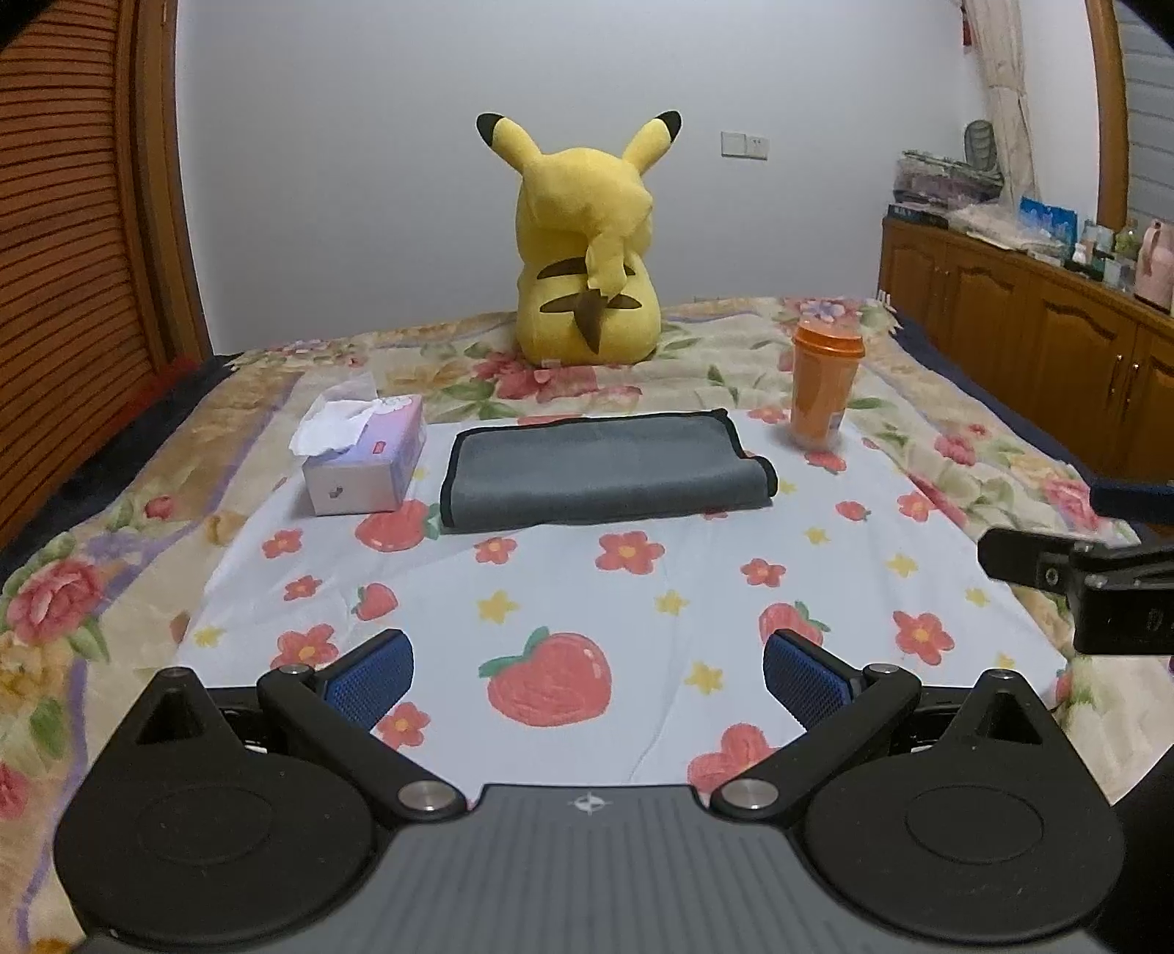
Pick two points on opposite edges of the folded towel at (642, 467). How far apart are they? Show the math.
Physical size ≈ 29.9 cm
Edge pixels: (443, 482), (764, 458)
Size in pixels = √((764 − 443)² + (482 − 458)²) = 322 px
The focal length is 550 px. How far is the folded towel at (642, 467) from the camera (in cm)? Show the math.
Depth = focal length × physical size ÷ size in pixels = 550 × 29.9 ÷ 322 = 51.1 cm
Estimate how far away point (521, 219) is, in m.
0.788
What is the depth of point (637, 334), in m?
0.823
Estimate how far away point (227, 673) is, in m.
0.312
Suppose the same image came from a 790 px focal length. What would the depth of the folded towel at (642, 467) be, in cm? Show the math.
Depth = focal length × physical size ÷ size in pixels = 790 × 29.9 ÷ 322 = 73.4 cm
